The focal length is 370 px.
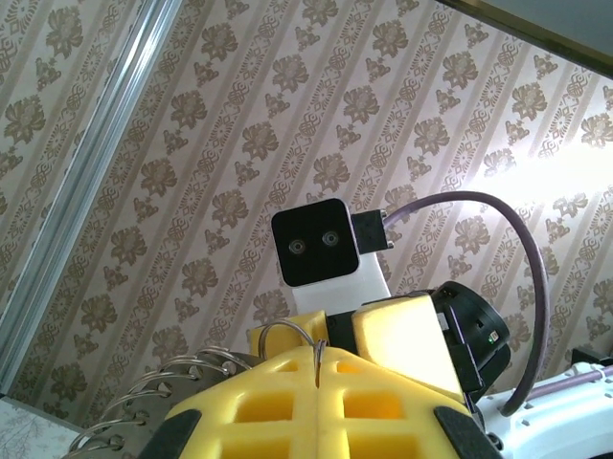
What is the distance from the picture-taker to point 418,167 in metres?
0.68

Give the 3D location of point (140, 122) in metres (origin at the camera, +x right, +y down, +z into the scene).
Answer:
(-0.307, -0.195, 0.672)

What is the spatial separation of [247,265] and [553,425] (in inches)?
19.59

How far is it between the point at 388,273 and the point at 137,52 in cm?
59.3

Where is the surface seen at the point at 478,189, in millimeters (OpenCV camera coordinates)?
(308, -74, 680)

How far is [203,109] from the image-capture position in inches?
26.53

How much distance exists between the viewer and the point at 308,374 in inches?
2.99

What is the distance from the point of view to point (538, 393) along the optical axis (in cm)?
31.4

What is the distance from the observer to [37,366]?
67.0 cm

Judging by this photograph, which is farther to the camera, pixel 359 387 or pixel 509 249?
pixel 509 249

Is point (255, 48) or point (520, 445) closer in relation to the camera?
point (520, 445)

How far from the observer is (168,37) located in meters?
0.67

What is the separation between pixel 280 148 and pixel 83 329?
48.4cm

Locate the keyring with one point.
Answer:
[285, 329]

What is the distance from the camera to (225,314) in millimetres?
673

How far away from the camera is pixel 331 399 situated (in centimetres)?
6.7

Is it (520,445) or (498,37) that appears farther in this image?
(498,37)

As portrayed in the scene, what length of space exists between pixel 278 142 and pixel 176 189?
0.665ft
